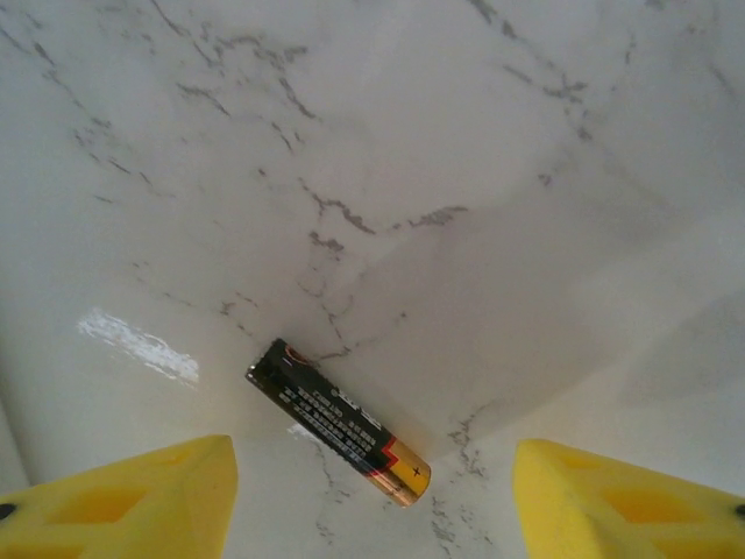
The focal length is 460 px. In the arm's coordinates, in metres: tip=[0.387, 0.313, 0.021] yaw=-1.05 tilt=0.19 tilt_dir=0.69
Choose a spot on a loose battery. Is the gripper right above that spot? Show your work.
Loose battery: pixel (339, 423)
Spot straight below the gripper: (375, 460)
Gap right in the picture ~ -0.007 m
Gap up in the picture ~ 0.011 m
Picture right, in the arm's axes = (cos(yaw), sin(yaw)) = (cos(-1.05), sin(-1.05)) = (0.498, -0.867)
Picture up, in the arm's axes = (-sin(yaw), cos(yaw)) = (0.867, 0.498)
Move = gap right * picture right + gap up * picture up = -0.007 * (0.498, -0.867) + 0.011 * (0.867, 0.498) = (0.006, 0.012) m
Target = tip + move = (0.387, 0.313) + (0.006, 0.012) = (0.393, 0.325) m
Distance to move = sqrt(0.006**2 + 0.012**2) = 0.013 m
Lined up (within 0.02 m)? 0.013 < 0.02, so yes
